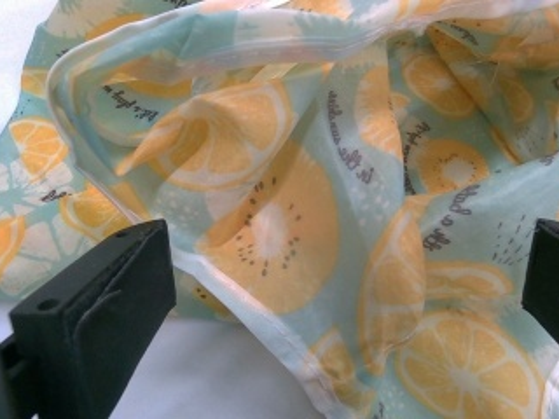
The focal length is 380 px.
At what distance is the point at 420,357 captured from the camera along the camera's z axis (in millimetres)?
112

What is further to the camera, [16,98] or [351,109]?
[16,98]

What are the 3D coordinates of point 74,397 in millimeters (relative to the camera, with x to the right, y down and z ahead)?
(-28, 26, 55)

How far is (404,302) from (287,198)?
32mm

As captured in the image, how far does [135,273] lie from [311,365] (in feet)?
0.123

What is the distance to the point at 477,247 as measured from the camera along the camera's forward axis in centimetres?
7.8

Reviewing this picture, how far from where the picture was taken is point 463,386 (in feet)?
0.349

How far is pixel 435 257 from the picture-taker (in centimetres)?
8.1

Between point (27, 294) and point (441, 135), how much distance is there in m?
0.180

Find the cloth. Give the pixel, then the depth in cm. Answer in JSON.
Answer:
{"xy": [308, 175], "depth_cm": 7.9}

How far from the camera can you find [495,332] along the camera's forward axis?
0.358 ft

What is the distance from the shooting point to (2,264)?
0.133m

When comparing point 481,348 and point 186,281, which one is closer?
point 481,348

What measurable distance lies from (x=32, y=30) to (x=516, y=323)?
245mm

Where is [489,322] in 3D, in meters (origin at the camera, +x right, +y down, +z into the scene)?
(0.064, 0.035, 0.111)

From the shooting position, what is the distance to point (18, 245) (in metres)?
0.136

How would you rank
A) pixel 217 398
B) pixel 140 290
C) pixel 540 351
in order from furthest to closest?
pixel 217 398 > pixel 540 351 > pixel 140 290

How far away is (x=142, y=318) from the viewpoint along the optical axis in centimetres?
7.1
